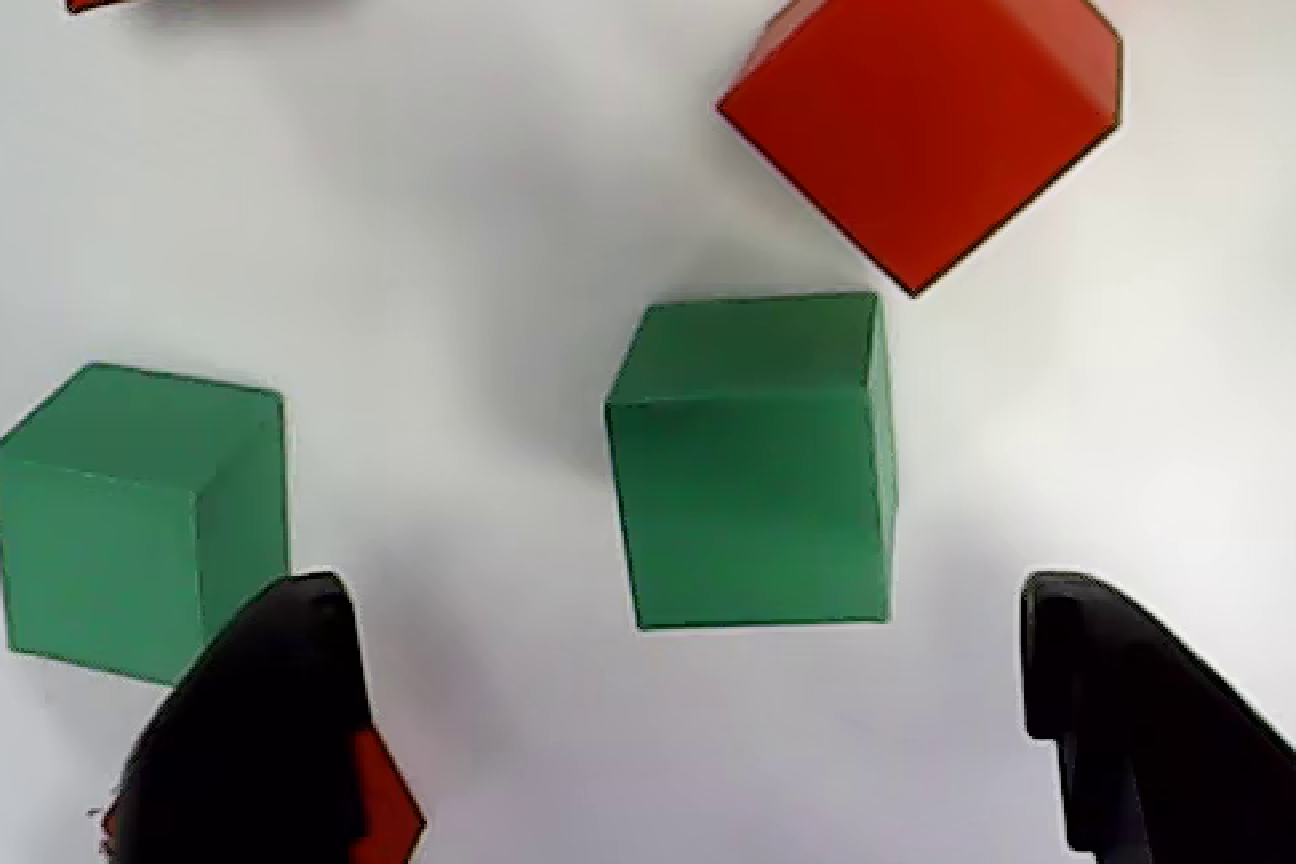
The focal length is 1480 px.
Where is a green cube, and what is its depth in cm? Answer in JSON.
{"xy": [748, 404], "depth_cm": 10.8}
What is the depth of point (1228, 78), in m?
0.111
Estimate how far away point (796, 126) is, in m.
0.103
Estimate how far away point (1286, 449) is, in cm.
12.2
